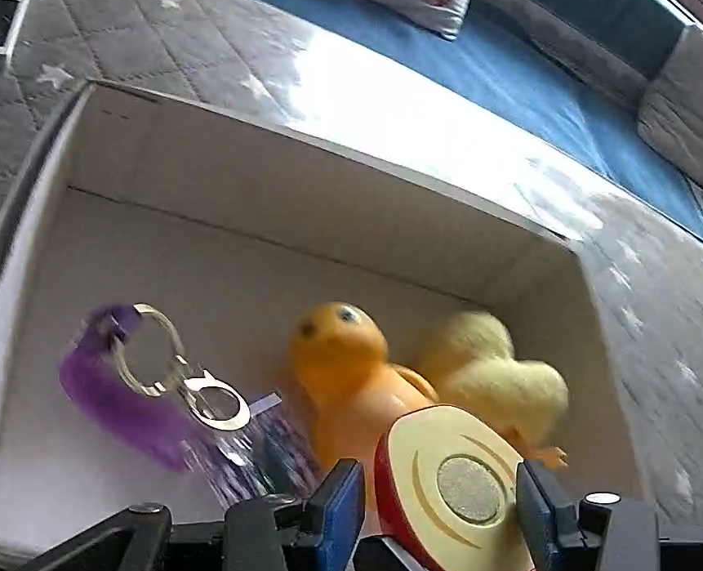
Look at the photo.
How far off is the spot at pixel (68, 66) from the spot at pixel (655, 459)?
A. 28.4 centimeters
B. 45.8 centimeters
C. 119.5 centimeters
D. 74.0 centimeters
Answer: B
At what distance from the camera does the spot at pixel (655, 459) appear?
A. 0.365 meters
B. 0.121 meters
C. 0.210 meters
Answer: A
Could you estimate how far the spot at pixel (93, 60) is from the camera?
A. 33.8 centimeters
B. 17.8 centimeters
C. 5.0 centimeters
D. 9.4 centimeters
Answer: A
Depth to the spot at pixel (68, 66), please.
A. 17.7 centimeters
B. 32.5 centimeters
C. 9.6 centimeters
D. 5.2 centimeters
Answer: B
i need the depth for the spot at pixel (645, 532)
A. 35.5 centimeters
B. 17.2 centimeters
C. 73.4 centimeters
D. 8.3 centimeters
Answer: D
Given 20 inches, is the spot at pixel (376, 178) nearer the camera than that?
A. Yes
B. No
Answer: A
